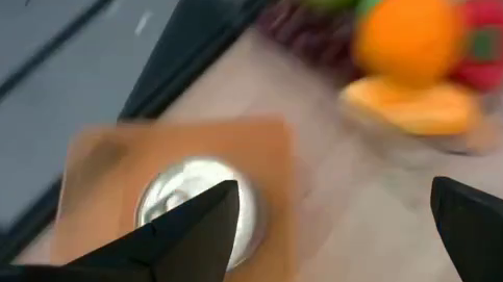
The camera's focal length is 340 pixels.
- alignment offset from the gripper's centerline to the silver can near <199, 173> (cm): left: 9.4 / down: 7.0
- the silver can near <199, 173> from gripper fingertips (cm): 18.8
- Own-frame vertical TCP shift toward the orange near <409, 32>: up
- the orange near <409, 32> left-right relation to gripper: right
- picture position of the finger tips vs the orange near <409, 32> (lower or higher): lower
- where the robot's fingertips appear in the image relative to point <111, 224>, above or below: above
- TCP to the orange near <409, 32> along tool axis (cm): 14.0
